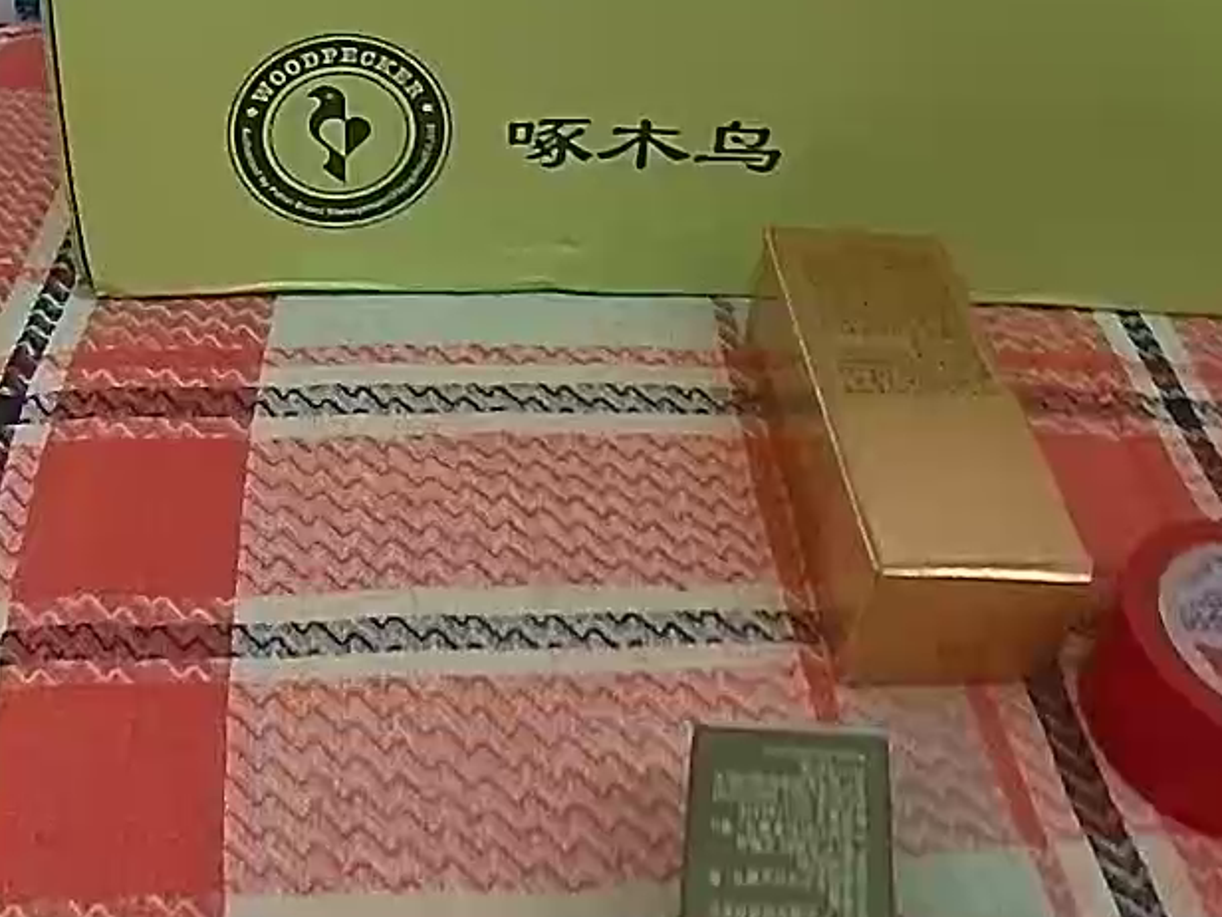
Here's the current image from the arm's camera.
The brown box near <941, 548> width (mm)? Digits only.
35
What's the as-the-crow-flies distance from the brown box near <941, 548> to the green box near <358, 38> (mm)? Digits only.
118
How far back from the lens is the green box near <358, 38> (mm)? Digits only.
208
